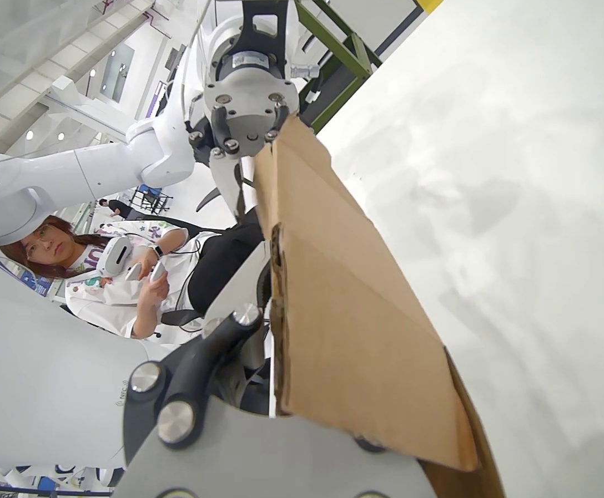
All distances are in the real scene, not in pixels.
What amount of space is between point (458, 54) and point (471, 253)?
269mm

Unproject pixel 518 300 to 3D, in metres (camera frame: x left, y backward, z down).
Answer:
(-0.178, -0.218, 0.042)

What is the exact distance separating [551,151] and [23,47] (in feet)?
22.049

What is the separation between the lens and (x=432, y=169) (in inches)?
12.45

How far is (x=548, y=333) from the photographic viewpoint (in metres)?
0.196

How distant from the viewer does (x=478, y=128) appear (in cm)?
28.2

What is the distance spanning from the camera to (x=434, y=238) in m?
0.292

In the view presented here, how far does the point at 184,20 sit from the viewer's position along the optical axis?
4.674m

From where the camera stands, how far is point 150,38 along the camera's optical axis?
4.680m

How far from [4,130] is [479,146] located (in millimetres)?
6009

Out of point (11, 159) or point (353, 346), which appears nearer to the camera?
point (353, 346)

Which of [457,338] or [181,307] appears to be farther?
[181,307]

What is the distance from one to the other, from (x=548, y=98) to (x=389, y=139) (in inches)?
7.39

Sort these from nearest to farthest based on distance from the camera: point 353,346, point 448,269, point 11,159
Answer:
1. point 353,346
2. point 448,269
3. point 11,159

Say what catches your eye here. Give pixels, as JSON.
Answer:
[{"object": "carton", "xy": [340, 302]}]

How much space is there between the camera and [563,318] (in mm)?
191

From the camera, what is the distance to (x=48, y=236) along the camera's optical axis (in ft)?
2.521

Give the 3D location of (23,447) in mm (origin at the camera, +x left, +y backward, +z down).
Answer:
(360, -295, 261)
